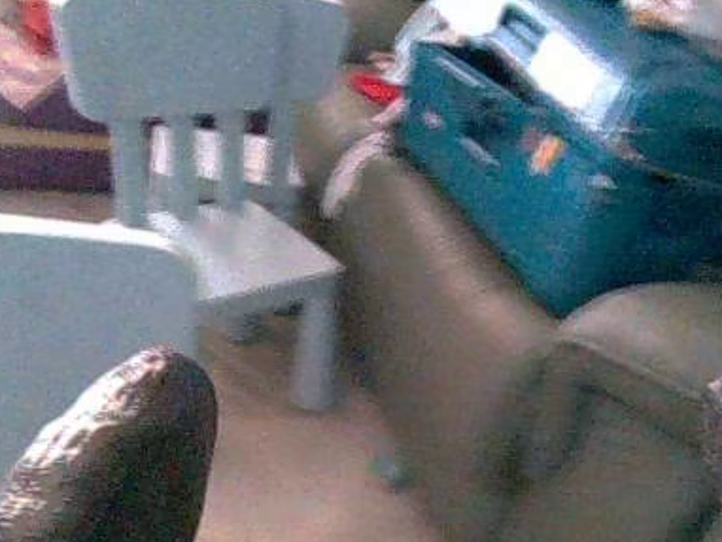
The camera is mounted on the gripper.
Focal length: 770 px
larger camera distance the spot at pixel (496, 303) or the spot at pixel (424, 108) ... the spot at pixel (424, 108)
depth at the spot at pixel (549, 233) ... 85.6 centimeters
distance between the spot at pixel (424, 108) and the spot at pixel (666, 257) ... 50.6 centimeters
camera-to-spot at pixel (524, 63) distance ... 94.3 centimeters
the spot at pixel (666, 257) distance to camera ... 81.3 centimeters
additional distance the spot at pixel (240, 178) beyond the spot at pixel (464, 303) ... 44.7 centimeters
